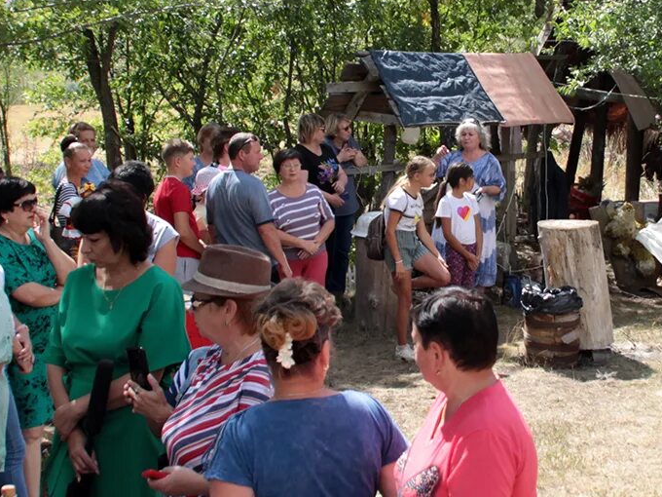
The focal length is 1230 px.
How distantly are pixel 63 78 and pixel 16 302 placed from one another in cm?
1520

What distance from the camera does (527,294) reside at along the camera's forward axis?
369 inches

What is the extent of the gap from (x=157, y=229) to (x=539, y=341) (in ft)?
15.1

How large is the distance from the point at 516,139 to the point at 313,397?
942cm

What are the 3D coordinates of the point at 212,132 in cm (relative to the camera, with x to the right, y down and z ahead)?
(-83, -84, 905)

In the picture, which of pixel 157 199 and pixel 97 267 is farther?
pixel 157 199

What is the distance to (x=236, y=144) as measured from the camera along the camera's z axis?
26.2 ft

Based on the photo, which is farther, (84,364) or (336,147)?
(336,147)

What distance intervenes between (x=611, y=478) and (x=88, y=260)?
3577mm

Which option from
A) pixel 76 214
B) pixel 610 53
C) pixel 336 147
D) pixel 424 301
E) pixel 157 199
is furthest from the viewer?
pixel 610 53

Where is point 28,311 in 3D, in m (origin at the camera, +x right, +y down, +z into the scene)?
(-1.20, 0.25, 5.23)

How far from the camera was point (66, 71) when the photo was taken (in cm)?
1857

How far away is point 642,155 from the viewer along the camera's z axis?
15.6 meters

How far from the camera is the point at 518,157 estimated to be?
40.1 ft

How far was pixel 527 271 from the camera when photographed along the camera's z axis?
39.2 feet

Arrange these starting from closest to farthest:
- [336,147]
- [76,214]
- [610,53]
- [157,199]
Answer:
[76,214] → [157,199] → [336,147] → [610,53]

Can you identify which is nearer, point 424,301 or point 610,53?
point 424,301

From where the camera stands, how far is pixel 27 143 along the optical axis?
29.8 meters

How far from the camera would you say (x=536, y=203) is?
13310 millimetres

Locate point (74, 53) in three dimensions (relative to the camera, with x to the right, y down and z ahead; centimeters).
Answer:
(-352, -274, 1771)

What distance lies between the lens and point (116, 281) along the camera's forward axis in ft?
13.9

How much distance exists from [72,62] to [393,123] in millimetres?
8135

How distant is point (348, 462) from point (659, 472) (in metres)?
4.34
